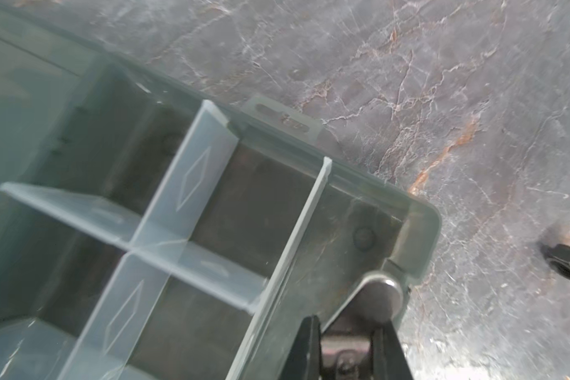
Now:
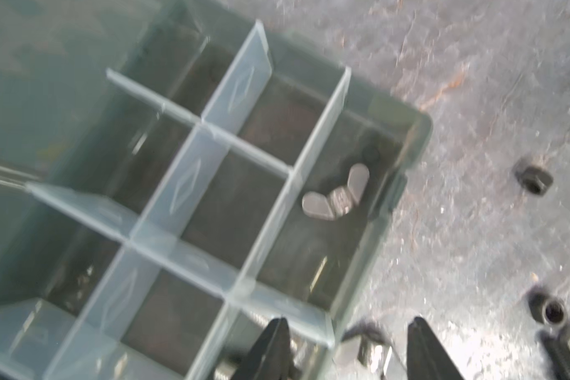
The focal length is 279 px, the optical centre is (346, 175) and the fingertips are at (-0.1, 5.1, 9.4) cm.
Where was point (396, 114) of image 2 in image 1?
[394, 201]
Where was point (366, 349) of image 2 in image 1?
out of view
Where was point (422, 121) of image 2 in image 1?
[428, 212]
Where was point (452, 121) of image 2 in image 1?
[462, 187]
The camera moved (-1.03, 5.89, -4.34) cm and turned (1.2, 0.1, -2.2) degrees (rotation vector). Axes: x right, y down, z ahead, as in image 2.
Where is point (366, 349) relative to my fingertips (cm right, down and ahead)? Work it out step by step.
Same point in image 1: out of view, so can't triangulate
Depth ≈ 19.1 cm
Right of the camera ≈ 1.4 cm
Down from the camera ≈ 11.1 cm
From the fingertips = (right, down, depth) − fingertips = (1.4, 11.1, 19.1) − (-0.1, 5.1, 9.4) = (1.5, 6.0, 9.7) cm
Between the fingers? no
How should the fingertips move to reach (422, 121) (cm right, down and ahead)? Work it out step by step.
Same point in image 1: (428, 212)
Lens distortion: small
Corrected for the turn = (428, 212) rotated by (-1.2, -0.1, 2.2) degrees = (426, 221)
Shift in y = 221 − 121 = 100 px
Pixels from centre = 221 − 175 = 46 px
Depth = (focal length × move down − pixels from centre × move ahead) ÷ shift = (279 × 5.89 − 46 × (-4.34)) ÷ 100 = (1643.31 − (-199.64)) ÷ 100 = 1842.95 ÷ 100 = 18.4 cm
Right of the camera ≈ 5.0 cm
Down from the camera ≈ -3.4 cm
From the fingertips = (right, down, depth) − fingertips = (5.0, -3.4, 18.4) − (-0.1, 5.1, 9.4) = (5.1, -8.5, 9.0) cm
Between the fingers? no
